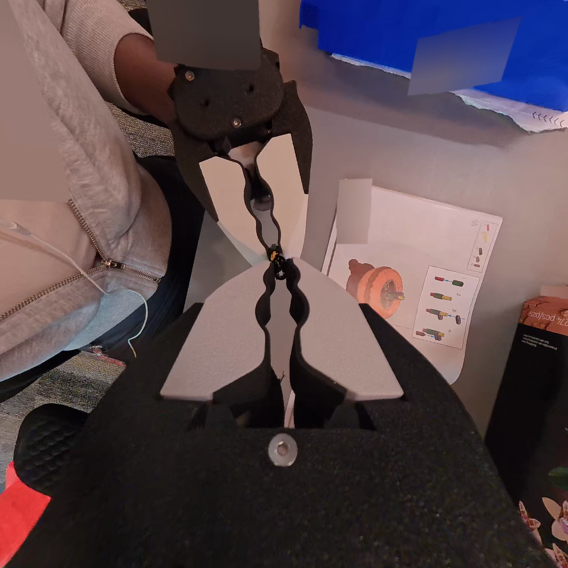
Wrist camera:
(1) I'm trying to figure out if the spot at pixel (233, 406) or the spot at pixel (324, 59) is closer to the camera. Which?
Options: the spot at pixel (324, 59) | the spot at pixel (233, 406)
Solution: the spot at pixel (233, 406)
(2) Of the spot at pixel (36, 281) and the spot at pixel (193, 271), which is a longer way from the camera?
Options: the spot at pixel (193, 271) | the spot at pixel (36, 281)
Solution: the spot at pixel (193, 271)
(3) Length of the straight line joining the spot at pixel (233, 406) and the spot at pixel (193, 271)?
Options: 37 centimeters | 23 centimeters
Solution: 23 centimeters
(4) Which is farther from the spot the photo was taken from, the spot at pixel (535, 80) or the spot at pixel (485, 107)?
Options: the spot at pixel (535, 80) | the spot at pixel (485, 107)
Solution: the spot at pixel (485, 107)
